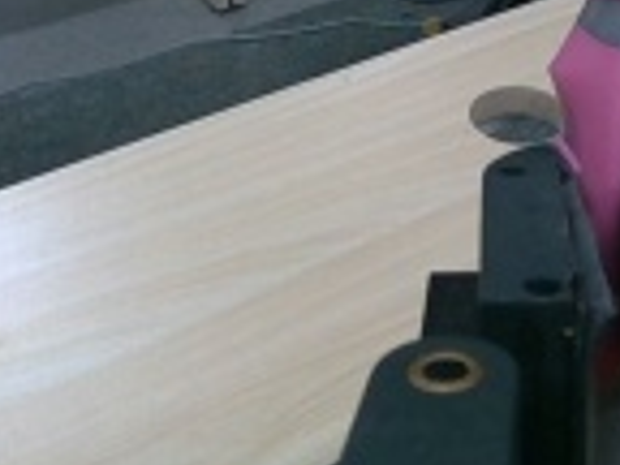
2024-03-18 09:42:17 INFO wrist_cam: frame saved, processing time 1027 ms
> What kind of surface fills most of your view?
A light wood-grain tabletop
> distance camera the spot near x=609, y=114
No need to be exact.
9 centimeters
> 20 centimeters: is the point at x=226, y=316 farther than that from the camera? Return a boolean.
True
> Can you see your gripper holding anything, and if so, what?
I can't tell for sure, but a pink object is right beside the dark gripper parts at the right edge.
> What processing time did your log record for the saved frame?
The log recorded a processing time of 1027 ms.
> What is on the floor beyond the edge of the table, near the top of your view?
A thin cable runs along the dark floor beyond the table's edge.
